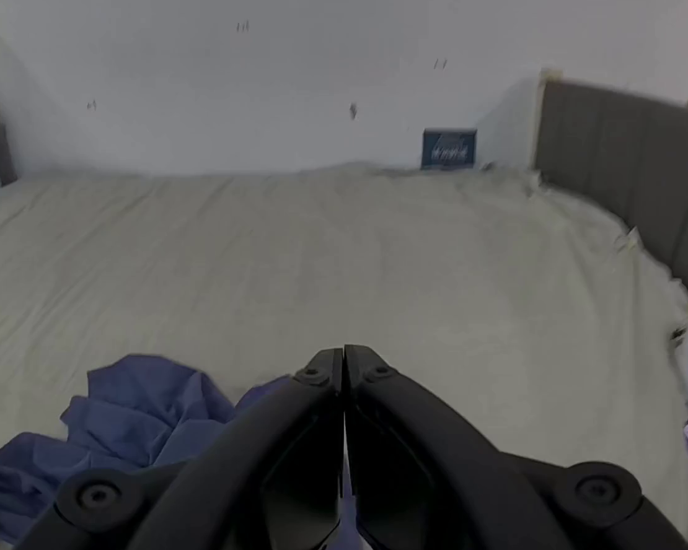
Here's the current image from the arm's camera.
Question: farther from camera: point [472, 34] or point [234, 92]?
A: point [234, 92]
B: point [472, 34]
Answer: A: point [234, 92]

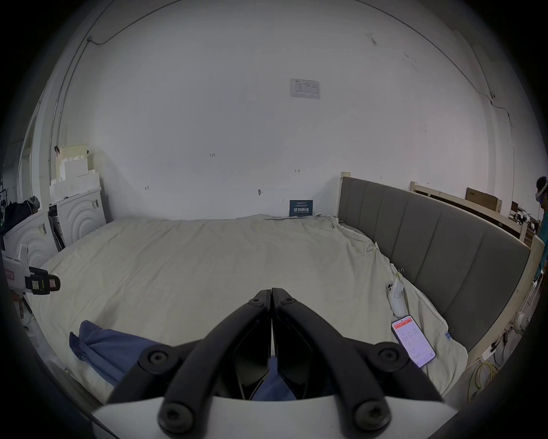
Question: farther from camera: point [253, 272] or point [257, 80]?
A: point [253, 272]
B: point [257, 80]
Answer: B: point [257, 80]

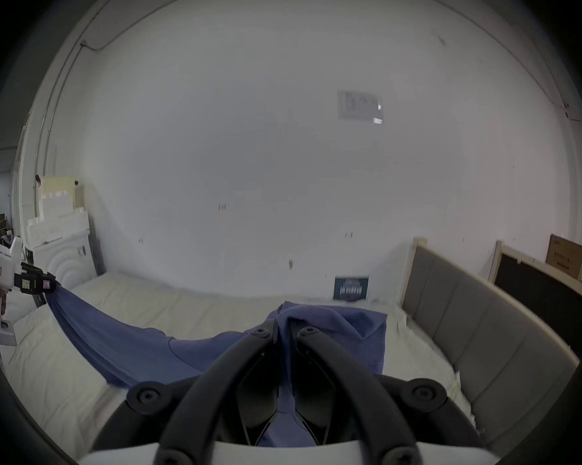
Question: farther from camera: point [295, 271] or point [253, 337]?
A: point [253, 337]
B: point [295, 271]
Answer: B: point [295, 271]

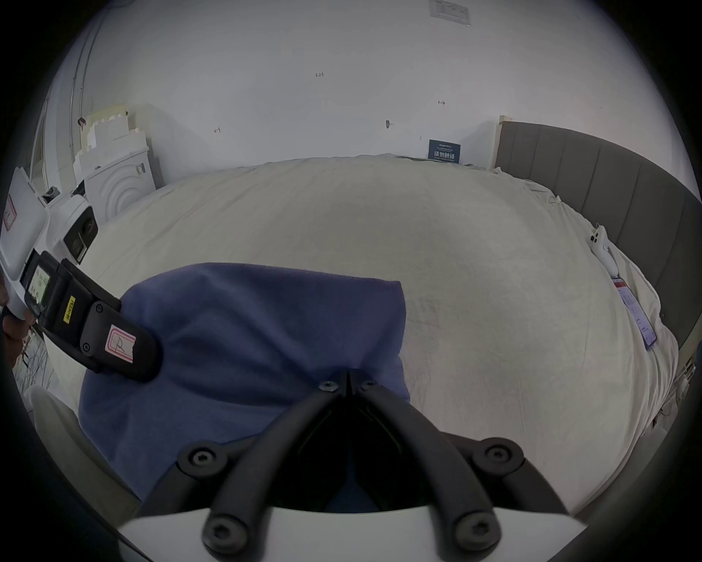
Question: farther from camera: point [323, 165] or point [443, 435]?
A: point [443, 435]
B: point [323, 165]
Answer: B: point [323, 165]

